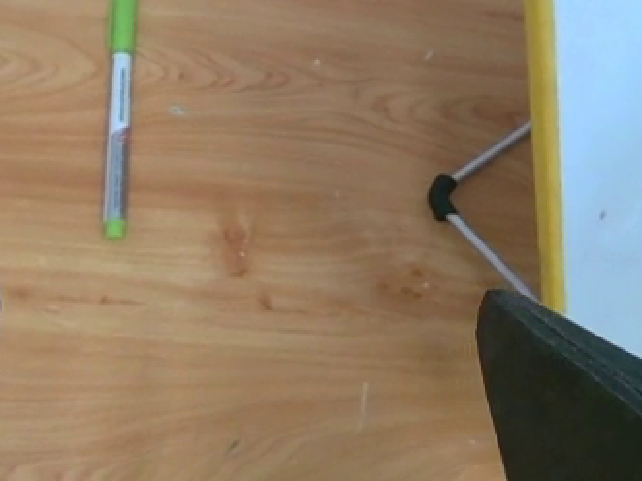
<question>Estimate depth: pixel [307, 402]. Answer in mm.</question>
<answer>392 millimetres</answer>
<question>Estimate depth: pixel [128, 45]. Answer in mm.</question>
<answer>429 millimetres</answer>
<question>Estimate depth: pixel [66, 235]. Answer in mm.</question>
<answer>395 millimetres</answer>
<question>Estimate depth: pixel [468, 148]. Answer in mm.</question>
<answer>456 millimetres</answer>
<question>Estimate depth: pixel [18, 53]. Answer in mm.</question>
<answer>422 millimetres</answer>
<question>Estimate depth: pixel [303, 402]. Answer in mm.</question>
<answer>391 millimetres</answer>
